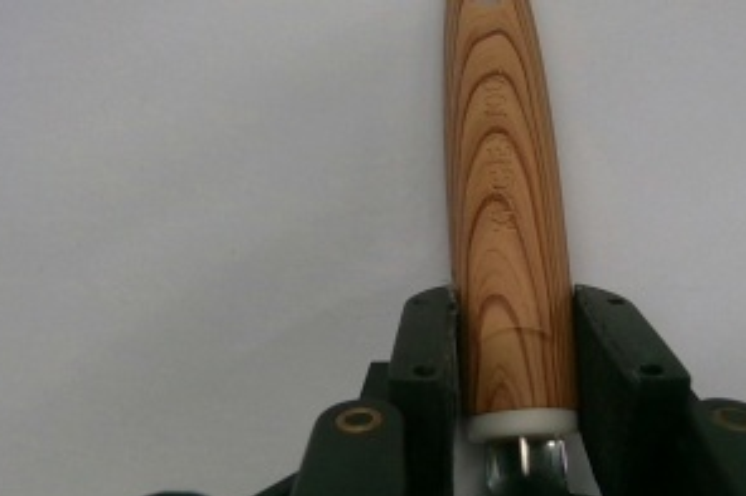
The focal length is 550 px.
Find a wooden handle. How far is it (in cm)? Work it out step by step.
Position in the image: (505, 212)
Edges: (450, 209), (560, 199)
Size in the image = sqrt((560 - 450)^2 + (209 - 199)^2) = 110 px
Physical size ≈ 1.9 cm
Depth = focal length * physical size / size in the image = 550 * 1.9 / 110 = 9.5 cm
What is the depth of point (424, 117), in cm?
13.0
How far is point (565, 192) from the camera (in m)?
0.124
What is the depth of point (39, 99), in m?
0.133
